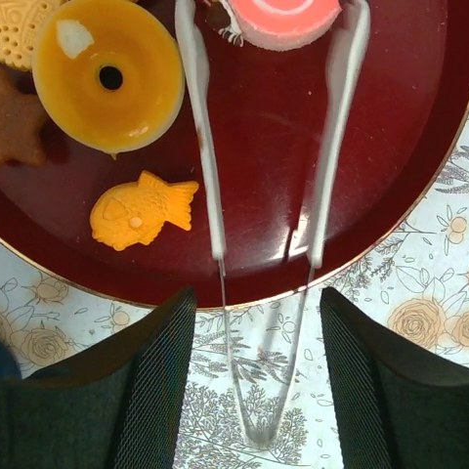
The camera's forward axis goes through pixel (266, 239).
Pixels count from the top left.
the fingertips are the origin. camera axes are x right, y down, z forward. where is the pink pastry, in cm?
Answer:
(1.0, -11.7, 4.4)
From the spot where the gripper fingertips meet, where is the yellow fish? I want three numbers in cm, along the camera axes x right, y down, z forward.
Answer:
(-6.5, -3.7, 7.8)
Suppose the fingertips of the gripper sit at the origin. Along the camera axes, x right, y down, z forward, where is the brown star biscuit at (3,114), in cm?
Answer:
(-13.0, -8.1, 6.0)
